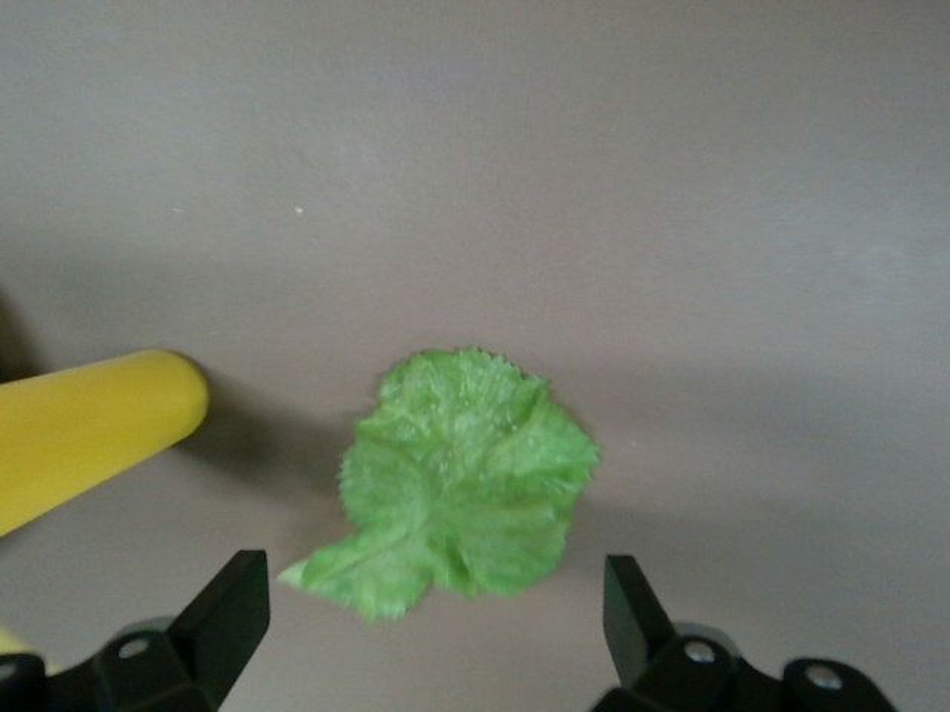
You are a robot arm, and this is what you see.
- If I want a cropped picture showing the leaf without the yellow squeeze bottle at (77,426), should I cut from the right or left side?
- Left.
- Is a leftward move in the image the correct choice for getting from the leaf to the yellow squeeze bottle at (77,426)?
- Yes.
